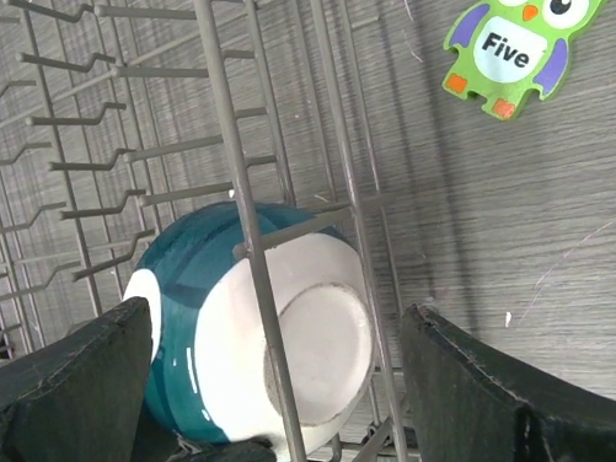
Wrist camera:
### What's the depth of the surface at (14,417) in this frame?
roughly 71 mm

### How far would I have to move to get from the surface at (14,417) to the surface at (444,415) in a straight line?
roughly 78 mm

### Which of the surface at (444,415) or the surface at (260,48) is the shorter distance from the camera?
the surface at (444,415)

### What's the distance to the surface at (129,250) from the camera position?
roughly 411 mm

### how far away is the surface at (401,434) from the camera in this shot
roughly 303 mm

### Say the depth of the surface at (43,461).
roughly 79 mm

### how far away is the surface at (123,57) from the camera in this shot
roughly 380 mm

